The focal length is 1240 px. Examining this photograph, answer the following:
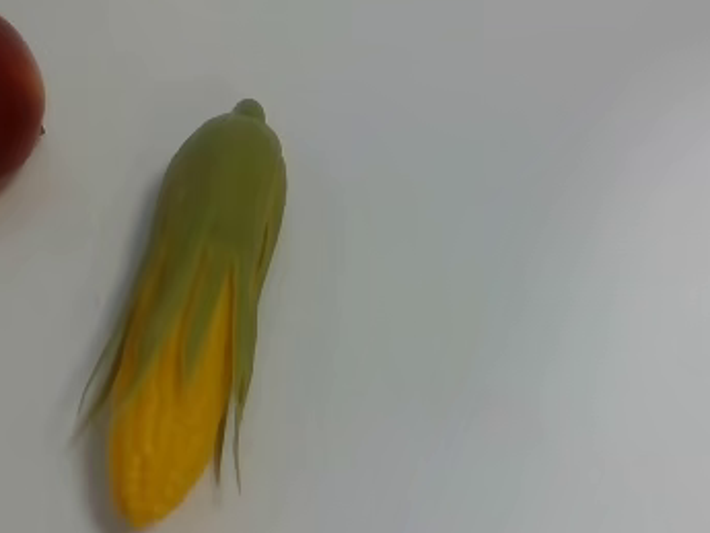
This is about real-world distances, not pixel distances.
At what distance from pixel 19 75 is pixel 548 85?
0.245m

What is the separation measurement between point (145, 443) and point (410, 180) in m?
0.195

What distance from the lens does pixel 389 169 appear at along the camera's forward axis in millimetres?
546

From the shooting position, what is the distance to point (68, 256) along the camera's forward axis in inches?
19.66

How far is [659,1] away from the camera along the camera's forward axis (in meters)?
0.640

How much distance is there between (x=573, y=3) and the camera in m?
0.633

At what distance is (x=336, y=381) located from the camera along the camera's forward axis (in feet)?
1.534

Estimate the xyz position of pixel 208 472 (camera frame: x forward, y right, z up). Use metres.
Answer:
(0.437, -0.052, -0.073)

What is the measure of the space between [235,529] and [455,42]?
0.937ft

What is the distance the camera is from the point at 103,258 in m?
0.500

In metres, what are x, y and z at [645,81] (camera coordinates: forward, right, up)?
(0.597, 0.138, 0.088)

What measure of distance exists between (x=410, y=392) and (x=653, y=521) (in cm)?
9.9

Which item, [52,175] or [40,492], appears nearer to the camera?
[40,492]

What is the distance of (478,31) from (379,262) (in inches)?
6.36

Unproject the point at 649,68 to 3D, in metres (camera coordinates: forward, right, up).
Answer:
(0.603, 0.141, 0.095)

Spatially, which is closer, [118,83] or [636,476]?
[636,476]

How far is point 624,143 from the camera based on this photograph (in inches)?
22.33

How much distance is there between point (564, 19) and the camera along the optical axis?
0.624 metres

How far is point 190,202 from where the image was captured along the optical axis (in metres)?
0.472

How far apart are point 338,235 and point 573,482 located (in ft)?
0.473

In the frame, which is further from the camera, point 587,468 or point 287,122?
point 287,122
